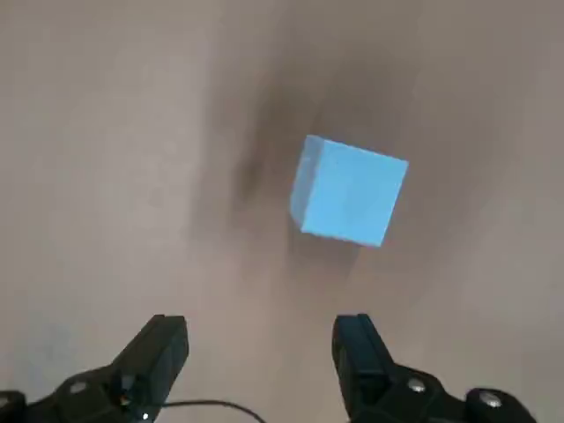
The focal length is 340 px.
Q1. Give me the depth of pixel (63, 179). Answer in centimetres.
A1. 24.7 centimetres

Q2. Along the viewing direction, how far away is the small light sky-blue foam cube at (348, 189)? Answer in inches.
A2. 8.7 inches

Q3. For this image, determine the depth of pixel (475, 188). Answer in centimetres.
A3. 29.7 centimetres

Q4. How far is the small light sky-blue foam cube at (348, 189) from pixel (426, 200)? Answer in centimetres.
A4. 10.9 centimetres

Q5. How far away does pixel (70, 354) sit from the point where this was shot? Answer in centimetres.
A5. 28.7 centimetres

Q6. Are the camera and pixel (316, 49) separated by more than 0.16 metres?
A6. yes

